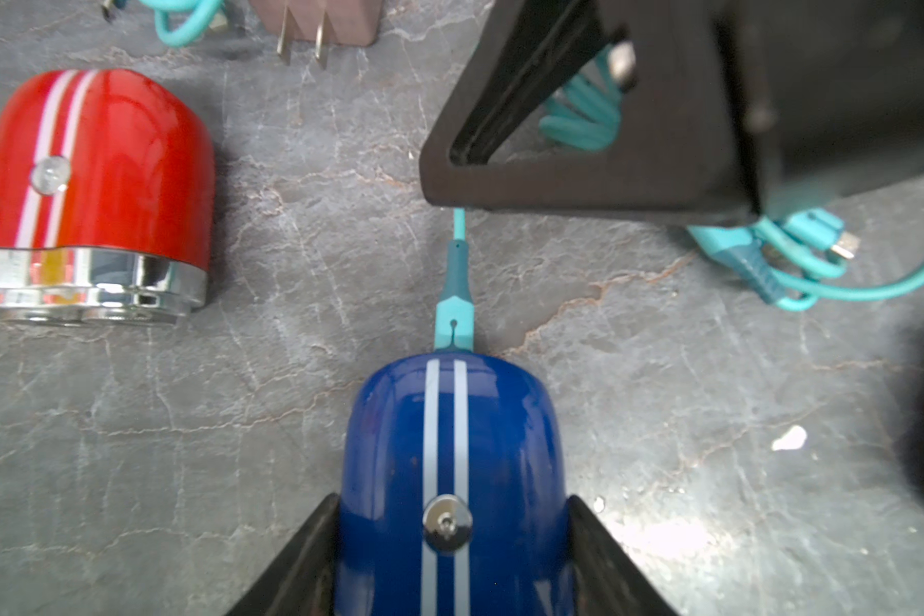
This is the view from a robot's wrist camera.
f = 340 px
If a divider were set up midway between the red shaver and the teal plug, which compartment would the red shaver end up in, from the camera's view: left or right? left
Suppose a haze effect is added that grows stronger toward the top of the picture; which of the teal plug or the red shaver looks hazier? the red shaver
If someone at the camera is told to take the rightmost of the two, which do they pick, the red shaver or the teal plug? the teal plug
